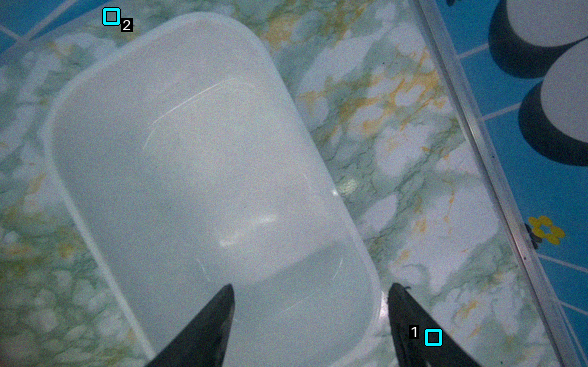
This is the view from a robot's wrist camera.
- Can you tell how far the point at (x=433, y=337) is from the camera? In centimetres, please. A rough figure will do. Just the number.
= 6
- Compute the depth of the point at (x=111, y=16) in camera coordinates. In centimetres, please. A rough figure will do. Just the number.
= 20
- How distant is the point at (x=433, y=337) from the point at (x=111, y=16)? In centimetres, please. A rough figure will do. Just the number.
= 32
